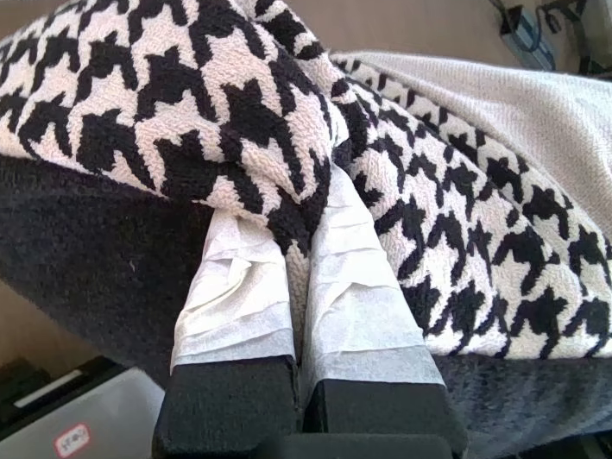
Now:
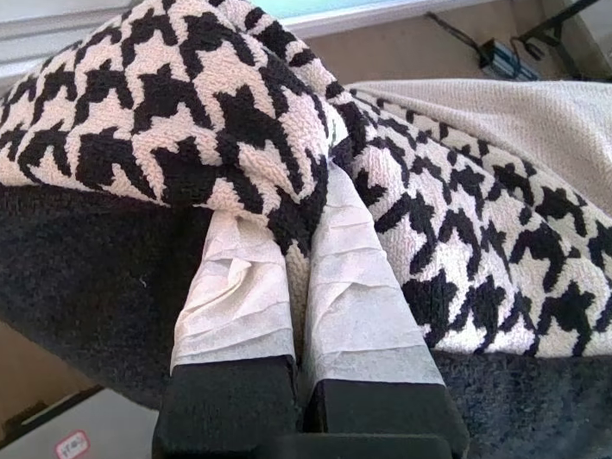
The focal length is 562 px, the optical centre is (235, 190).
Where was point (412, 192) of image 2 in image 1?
moved
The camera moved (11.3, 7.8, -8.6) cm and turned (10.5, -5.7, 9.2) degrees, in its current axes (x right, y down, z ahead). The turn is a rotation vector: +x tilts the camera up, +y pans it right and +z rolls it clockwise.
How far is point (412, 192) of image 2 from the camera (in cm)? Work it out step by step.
Same point in image 1: it moved, so can't triangulate
Depth by eye ≈ 14.7 cm
